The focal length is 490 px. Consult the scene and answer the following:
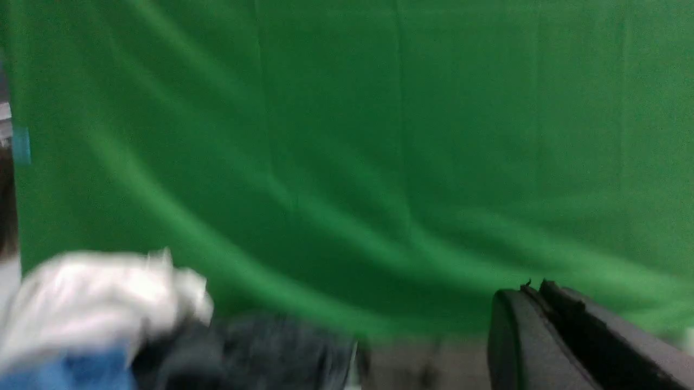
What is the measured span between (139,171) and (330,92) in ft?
0.73

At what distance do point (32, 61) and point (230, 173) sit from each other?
248 mm

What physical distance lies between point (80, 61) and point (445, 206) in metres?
0.41

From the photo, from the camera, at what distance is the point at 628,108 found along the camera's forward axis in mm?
455

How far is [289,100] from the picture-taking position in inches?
19.34

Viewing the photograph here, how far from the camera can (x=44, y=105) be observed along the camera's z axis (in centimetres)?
53.3

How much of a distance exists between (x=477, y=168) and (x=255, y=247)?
245 millimetres

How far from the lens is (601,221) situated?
47.6 centimetres

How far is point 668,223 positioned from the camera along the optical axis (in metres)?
0.47

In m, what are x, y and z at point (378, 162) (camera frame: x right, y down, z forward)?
(0.030, -0.039, 0.489)

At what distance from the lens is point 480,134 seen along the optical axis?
0.47 metres

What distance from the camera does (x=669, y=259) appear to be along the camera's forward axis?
1.559 ft

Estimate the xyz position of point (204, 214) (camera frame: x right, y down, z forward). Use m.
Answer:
(-0.155, 0.014, 0.524)

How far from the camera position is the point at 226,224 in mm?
523

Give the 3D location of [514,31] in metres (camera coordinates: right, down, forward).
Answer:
(0.151, -0.156, 0.450)

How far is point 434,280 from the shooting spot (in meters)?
0.50

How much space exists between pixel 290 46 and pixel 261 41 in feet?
0.10

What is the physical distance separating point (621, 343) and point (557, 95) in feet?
1.35
